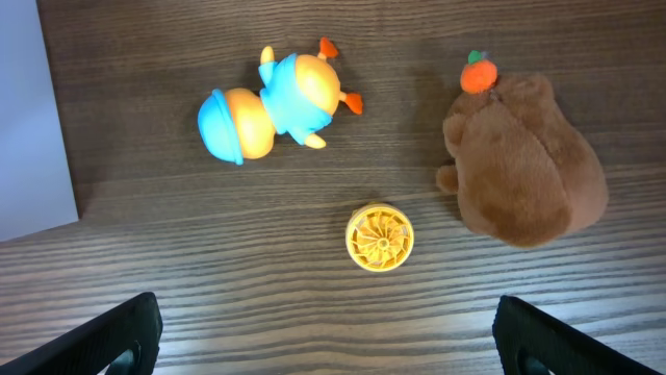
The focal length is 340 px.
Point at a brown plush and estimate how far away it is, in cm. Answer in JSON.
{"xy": [526, 178], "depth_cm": 18.8}
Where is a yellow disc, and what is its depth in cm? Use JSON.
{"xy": [380, 230], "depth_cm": 25.1}
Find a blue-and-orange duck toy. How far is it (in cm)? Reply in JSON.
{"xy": [292, 108], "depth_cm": 22.5}
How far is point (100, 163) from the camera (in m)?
0.268
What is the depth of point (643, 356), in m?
0.289
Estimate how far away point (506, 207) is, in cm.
20.2
